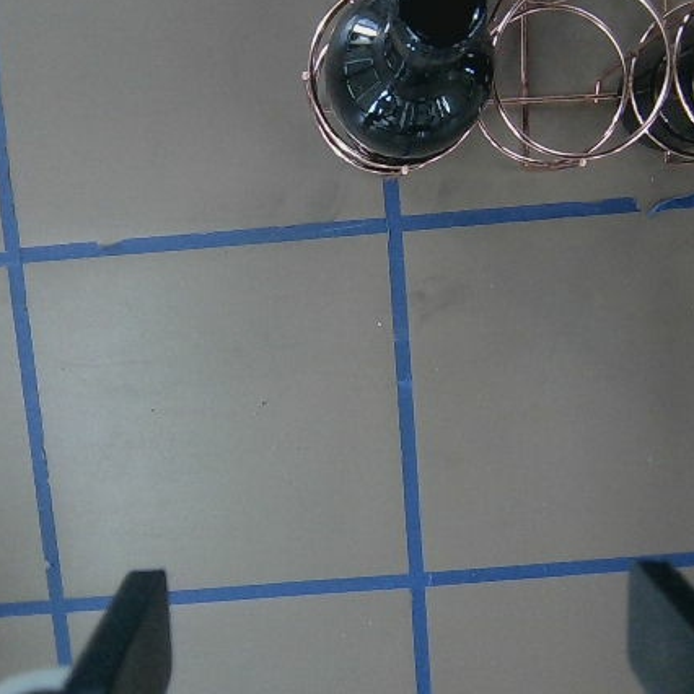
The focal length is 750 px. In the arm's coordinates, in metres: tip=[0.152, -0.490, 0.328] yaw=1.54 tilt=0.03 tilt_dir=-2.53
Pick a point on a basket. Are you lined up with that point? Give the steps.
Basket: pixel (548, 77)
Where the gripper would land: (368, 358)
Gap right in the picture: about 0.114 m
Gap up in the picture: about 0.176 m
Picture right, in the arm's axes = (cos(yaw), sin(yaw)) = (cos(1.54), sin(1.54)) = (0.031, 1.000)
Picture up, in the arm's axes = (-sin(yaw), cos(yaw)) = (-1.000, 0.031)
Move = gap right * picture right + gap up * picture up = 0.114 * (0.031, 1.000) + 0.176 * (-1.000, 0.031) = (-0.172, 0.119) m
Goal = tip + move = (0.152, -0.490) + (-0.172, 0.119) = (-0.020, -0.371) m
Distance to move = sqrt((-0.172)^2 + 0.119^2) = 0.209 m
Lined up (within 0.02 m)? 0.209 >= 0.02, so no
